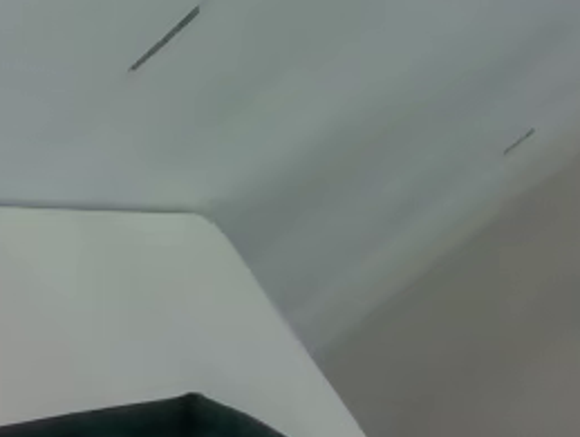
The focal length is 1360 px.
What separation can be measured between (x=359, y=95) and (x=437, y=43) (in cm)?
5.9

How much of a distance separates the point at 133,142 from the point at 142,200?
0.09m

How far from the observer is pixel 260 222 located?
985mm

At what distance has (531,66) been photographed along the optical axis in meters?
1.04

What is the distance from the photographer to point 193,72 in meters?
0.66

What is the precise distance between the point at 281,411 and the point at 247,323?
0.07m

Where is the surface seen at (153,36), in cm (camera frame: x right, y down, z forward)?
(-6.0, -8.1, 59.9)

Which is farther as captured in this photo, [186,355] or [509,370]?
[509,370]

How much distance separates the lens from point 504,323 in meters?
1.55

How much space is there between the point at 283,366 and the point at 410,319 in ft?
2.51

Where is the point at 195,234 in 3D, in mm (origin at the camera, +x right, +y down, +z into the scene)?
(-59, 10, 852)

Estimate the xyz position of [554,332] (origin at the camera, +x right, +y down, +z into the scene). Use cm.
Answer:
(28.9, 12.5, 153.2)

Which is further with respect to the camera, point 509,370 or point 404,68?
point 509,370

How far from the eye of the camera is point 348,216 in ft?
3.69

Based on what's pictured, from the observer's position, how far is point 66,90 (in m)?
0.59

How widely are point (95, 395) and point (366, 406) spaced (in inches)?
39.34

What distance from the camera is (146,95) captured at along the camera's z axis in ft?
2.13

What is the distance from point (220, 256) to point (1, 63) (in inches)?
13.73

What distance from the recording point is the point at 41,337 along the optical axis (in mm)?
626

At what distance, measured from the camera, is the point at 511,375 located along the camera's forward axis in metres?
1.55
